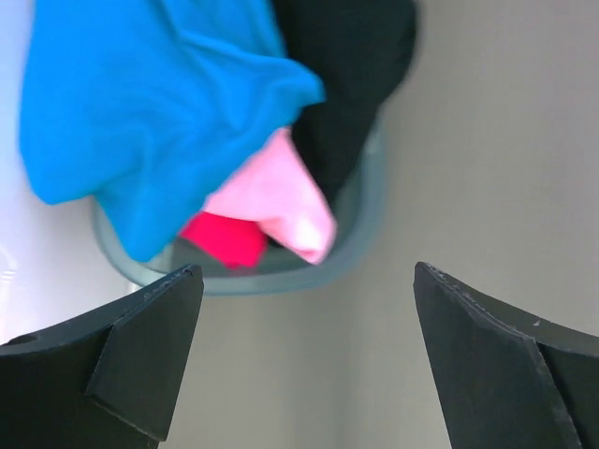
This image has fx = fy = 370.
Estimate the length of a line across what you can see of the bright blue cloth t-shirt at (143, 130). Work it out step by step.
Actual span ≈ 18.7 cm
Edge pixels: (20, 130), (273, 130)
Span in the image = 273 − 20 = 253 px
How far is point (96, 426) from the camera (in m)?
0.077
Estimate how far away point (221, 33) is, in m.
0.252
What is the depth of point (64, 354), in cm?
6.6
